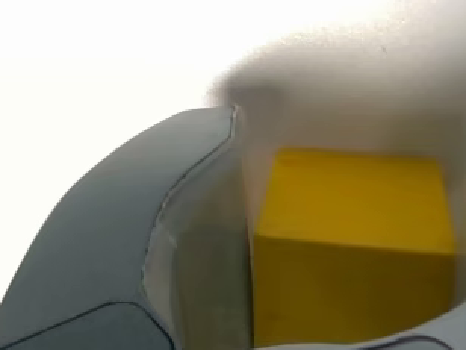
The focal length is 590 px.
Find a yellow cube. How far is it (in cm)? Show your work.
Position in the image: (354, 235)
Edges: (254, 248), (453, 248)
Size in the image = 453 - 254 = 199 px
True size ~ 3.9 cm
Distance = focal length * true size / size in the image = 590 * 3.9 / 199 = 11.6 cm
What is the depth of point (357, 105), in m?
0.142
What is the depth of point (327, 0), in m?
0.131
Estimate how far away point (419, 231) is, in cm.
11.9
